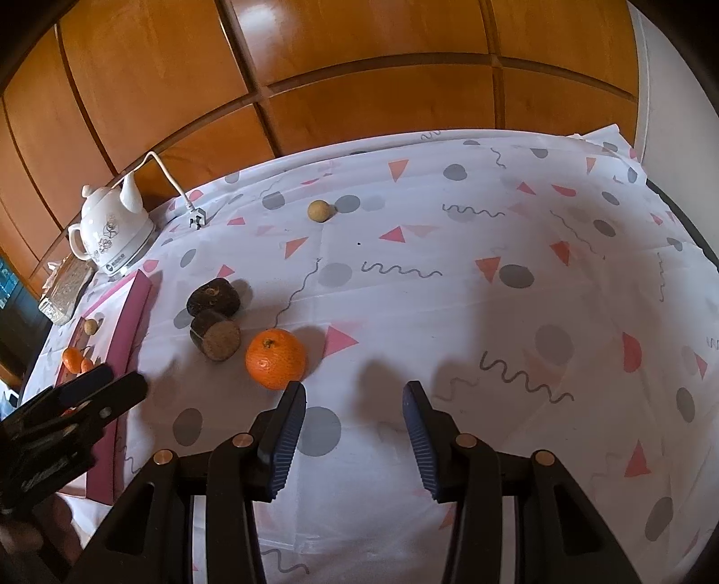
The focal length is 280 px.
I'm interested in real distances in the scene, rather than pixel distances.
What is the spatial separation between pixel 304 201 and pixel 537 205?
0.920 ft

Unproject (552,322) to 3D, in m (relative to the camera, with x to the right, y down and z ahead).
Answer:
(0.143, 0.007, 0.161)

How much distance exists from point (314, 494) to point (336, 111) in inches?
18.83

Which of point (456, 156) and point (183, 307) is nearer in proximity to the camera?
point (183, 307)

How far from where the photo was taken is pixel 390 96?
33.0 cm

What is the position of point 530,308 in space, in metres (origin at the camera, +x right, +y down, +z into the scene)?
(0.130, -0.003, 0.173)

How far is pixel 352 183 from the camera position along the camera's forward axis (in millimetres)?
314

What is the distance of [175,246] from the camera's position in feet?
1.100

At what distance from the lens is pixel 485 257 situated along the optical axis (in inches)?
8.44

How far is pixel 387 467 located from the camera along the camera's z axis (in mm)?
132

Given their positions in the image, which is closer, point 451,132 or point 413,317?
point 413,317

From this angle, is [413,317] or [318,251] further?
[318,251]

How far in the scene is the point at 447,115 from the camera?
1.133ft

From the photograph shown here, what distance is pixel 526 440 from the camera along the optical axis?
0.393 feet

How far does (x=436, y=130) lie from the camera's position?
0.369 m

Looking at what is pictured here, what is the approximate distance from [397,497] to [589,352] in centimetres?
15.6

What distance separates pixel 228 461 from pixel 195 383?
157 mm

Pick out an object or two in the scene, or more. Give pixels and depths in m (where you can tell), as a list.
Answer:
- woven box (65,287)
- small tan ball (319,210): 0.289 m
